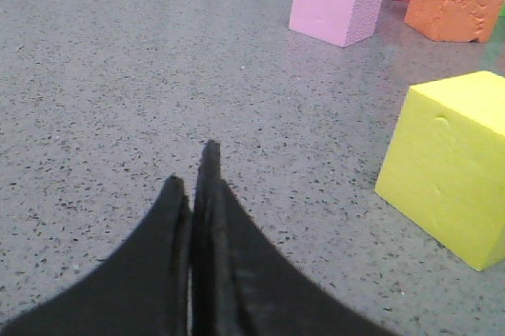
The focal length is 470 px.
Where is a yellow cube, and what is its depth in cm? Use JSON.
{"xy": [442, 173], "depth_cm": 20.9}
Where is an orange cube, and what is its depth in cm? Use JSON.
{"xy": [454, 9], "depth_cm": 46.2}
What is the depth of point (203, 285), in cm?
9.6
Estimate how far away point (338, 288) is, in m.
0.187
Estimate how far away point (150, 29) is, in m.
0.436
